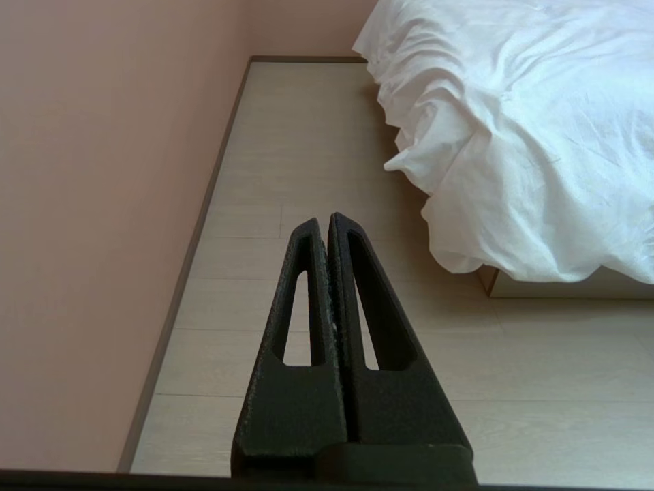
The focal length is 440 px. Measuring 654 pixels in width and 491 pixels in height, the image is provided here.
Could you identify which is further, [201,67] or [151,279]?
[201,67]

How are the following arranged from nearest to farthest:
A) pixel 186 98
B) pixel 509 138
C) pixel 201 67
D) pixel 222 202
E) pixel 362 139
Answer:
pixel 509 138
pixel 186 98
pixel 201 67
pixel 222 202
pixel 362 139

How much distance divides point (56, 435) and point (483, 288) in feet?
3.64

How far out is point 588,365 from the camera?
112.6 centimetres

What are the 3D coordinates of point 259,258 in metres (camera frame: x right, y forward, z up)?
(-0.210, 1.373, -0.041)

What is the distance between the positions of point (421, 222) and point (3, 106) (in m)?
1.30

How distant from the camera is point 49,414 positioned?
1.818 feet

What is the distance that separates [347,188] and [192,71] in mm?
696

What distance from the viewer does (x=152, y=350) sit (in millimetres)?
980

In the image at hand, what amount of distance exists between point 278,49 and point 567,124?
2.42 meters

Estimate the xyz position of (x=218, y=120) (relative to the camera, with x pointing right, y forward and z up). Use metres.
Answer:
(-0.441, 1.774, 0.507)

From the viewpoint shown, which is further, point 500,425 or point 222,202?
point 222,202

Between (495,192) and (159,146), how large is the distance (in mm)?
756

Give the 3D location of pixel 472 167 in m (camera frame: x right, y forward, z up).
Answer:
(0.287, 0.914, 0.155)

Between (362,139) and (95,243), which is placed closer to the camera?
(95,243)

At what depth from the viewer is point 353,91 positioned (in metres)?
2.55

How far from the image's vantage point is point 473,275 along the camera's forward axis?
1.35 metres

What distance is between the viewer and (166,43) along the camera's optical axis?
3.547ft

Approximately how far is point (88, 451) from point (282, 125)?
5.767 feet

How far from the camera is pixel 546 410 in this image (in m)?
1.02

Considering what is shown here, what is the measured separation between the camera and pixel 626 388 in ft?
3.55

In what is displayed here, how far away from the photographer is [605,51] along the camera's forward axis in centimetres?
108.7

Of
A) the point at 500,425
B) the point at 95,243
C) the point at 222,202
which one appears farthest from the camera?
the point at 222,202
